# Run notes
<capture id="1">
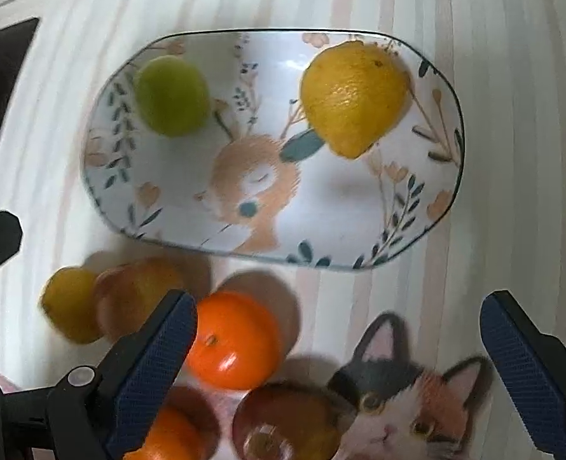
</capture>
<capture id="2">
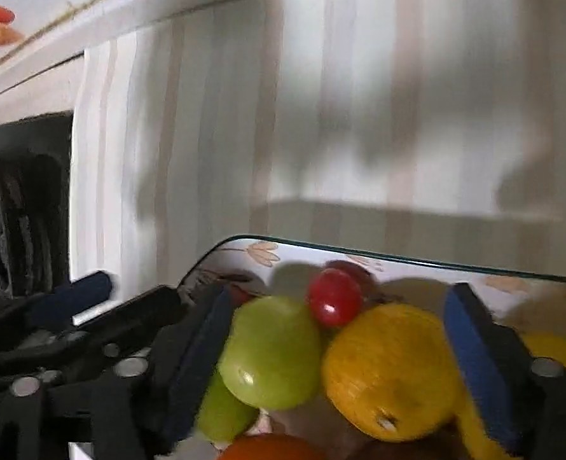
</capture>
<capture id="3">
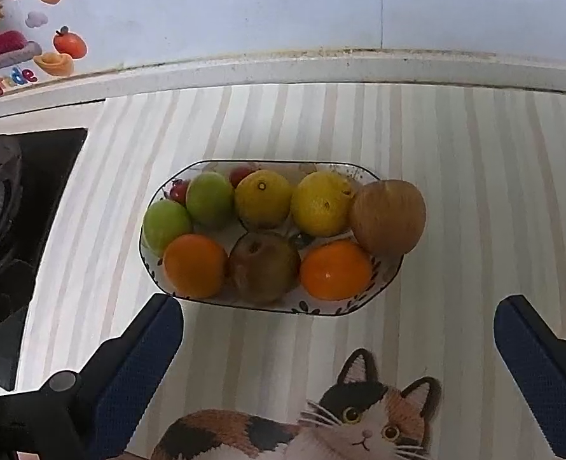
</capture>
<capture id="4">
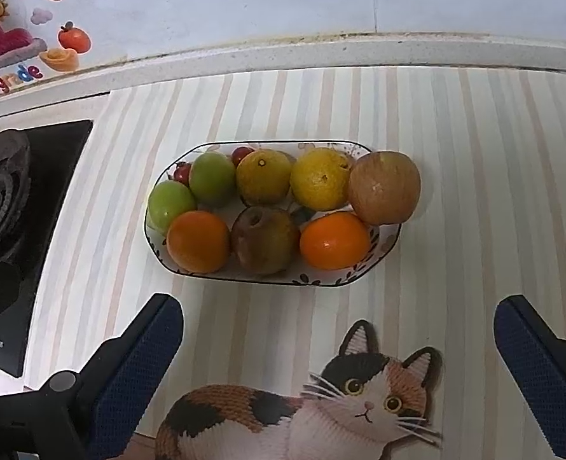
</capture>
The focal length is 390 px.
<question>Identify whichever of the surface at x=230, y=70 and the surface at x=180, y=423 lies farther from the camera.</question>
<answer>the surface at x=230, y=70</answer>
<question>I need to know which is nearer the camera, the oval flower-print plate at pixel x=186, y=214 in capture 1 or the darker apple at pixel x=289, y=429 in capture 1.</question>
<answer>the darker apple</answer>
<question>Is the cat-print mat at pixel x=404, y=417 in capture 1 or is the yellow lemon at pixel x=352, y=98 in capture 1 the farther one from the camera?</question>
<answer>the cat-print mat</answer>
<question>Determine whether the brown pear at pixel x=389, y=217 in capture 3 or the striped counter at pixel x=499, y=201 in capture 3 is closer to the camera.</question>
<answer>the brown pear</answer>
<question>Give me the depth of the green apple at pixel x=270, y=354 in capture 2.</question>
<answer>15.5 centimetres</answer>
